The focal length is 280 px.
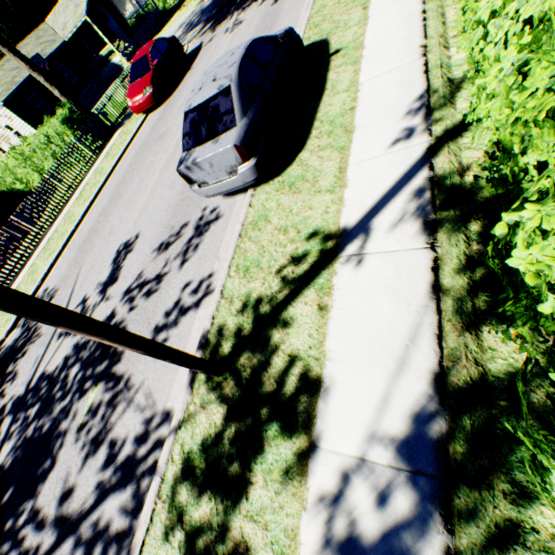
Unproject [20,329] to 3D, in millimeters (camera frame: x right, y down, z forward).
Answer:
(-8115, 1656, 8758)

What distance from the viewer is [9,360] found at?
7953 millimetres

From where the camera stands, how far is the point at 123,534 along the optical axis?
3.53 meters

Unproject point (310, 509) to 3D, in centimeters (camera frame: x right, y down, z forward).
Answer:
(30, 214, 256)

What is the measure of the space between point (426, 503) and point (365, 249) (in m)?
2.56

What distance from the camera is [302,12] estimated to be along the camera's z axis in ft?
31.1

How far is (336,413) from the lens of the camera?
2.84 m

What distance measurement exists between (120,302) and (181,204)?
2.81 meters

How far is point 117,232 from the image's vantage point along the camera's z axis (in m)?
8.44

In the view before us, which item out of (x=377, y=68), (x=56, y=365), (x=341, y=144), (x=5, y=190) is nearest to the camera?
(x=341, y=144)

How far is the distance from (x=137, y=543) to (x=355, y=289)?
12.9 ft

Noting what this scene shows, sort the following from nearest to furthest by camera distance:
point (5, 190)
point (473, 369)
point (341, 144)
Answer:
point (473, 369) → point (341, 144) → point (5, 190)

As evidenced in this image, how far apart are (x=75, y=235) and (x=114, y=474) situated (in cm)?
953

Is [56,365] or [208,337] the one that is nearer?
[208,337]

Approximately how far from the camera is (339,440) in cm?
271

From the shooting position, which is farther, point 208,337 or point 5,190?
point 5,190

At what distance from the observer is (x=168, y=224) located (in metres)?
6.98

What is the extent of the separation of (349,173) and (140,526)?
5.54m

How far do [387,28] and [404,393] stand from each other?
7.31m

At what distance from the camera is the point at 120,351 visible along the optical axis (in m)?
5.43

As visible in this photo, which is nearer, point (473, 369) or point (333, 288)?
point (473, 369)

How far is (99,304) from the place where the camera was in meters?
6.81

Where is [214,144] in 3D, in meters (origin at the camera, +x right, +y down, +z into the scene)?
(-1.11, -2.35, 4.91)
